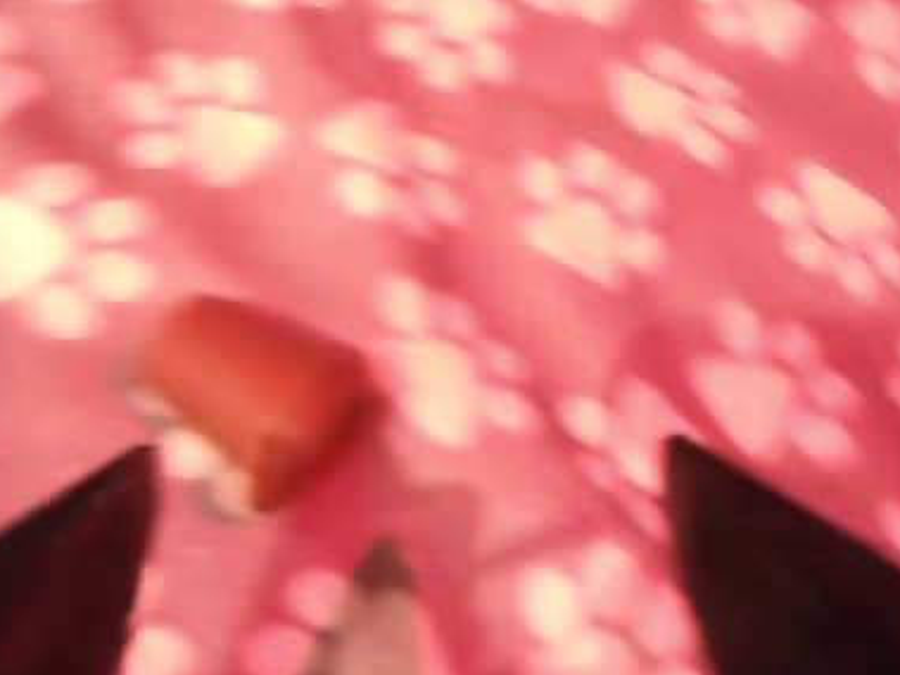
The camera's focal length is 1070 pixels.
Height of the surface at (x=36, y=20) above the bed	0.0 centimeters
